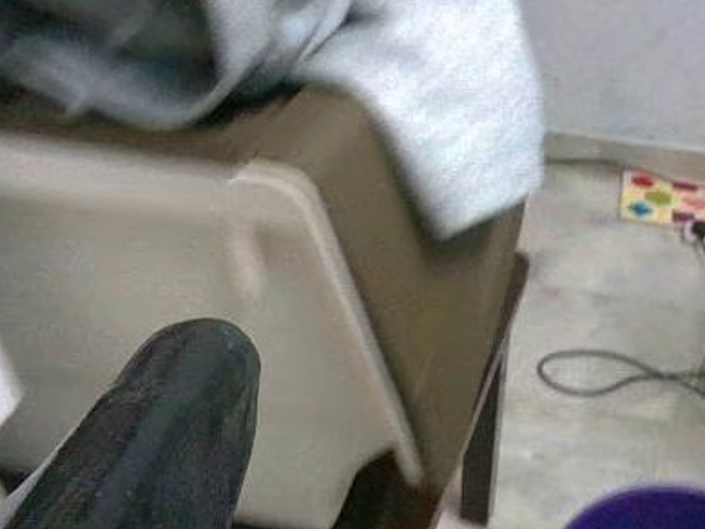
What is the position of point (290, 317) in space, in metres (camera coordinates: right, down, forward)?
(-0.023, 0.021, 0.284)

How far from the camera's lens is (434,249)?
345 mm

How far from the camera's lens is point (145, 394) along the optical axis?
0.254 ft

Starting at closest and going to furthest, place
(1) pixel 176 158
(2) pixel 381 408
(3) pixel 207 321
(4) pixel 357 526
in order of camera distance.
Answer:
(3) pixel 207 321 → (1) pixel 176 158 → (2) pixel 381 408 → (4) pixel 357 526

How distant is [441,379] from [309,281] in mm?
112

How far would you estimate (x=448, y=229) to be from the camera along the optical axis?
0.318m

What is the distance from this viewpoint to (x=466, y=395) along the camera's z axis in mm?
383

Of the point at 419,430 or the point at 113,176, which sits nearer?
the point at 113,176

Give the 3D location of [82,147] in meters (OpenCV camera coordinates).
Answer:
(-0.092, -0.039, 0.268)

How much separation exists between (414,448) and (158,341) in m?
0.251

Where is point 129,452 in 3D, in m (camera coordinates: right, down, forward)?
(-0.020, 0.017, 0.068)

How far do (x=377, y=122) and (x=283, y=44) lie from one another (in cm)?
4.6

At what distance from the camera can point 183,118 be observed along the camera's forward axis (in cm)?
27.4

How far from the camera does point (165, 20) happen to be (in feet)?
0.873

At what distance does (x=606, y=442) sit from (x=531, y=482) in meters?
0.135

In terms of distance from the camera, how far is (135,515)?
6.3cm

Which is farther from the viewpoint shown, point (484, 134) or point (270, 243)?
point (484, 134)

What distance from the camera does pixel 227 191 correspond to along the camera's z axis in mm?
256

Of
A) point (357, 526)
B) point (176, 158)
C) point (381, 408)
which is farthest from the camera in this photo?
point (357, 526)

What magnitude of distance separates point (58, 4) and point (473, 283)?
0.232m

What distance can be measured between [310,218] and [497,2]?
0.665 ft

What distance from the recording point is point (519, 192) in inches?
13.63

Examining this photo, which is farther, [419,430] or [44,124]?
[419,430]
